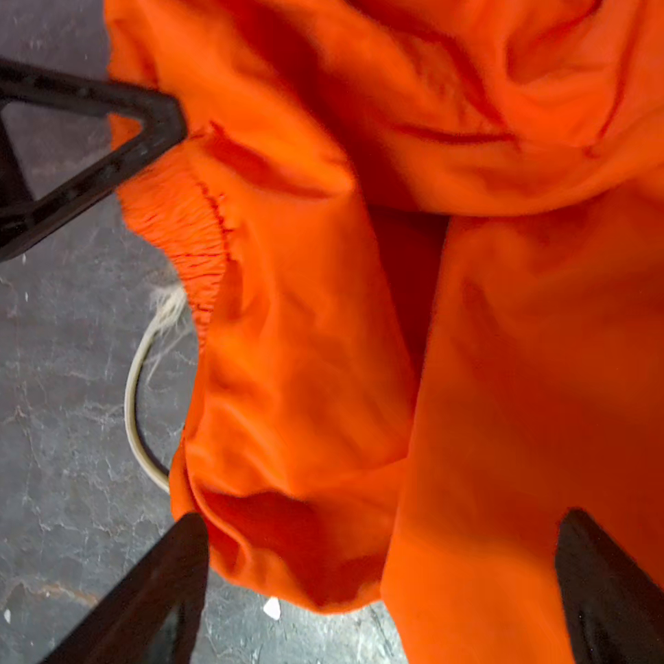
> Which vertical direction in the image takes the gripper away from the orange cloth @ 615,304, down or up?
down
> Okay, so there's the orange cloth @ 615,304. Is the white drawstring @ 131,409 closer to the camera than that, or farther?
farther
> Measured from the orange cloth @ 615,304, is the white drawstring @ 131,409 up or down in the camera frame?
down
> Gripper needs clearance from the orange cloth @ 615,304. Right or left?
left
> Say left or right: where is the gripper relative to the white drawstring @ 131,409 in the picture?
right
